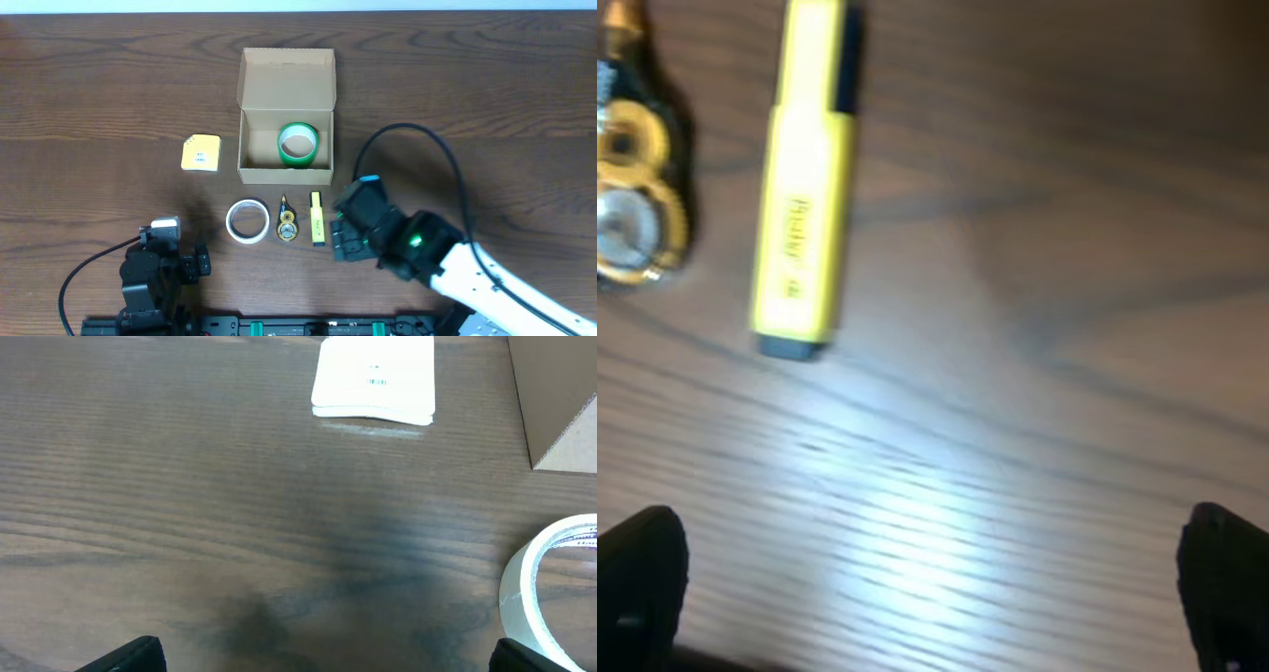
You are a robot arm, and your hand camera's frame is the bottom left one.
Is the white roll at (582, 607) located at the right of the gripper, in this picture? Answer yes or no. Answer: Yes
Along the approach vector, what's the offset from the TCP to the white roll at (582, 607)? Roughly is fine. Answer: 72 millimeters
